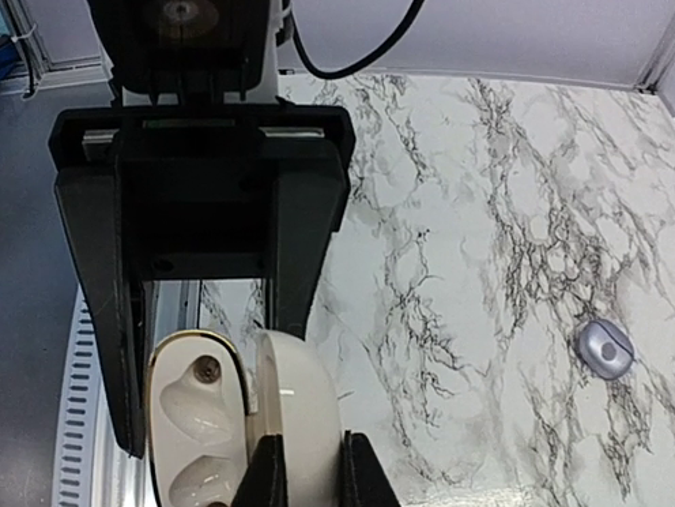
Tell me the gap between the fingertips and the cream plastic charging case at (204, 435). About 2.5 centimetres from the cream plastic charging case.
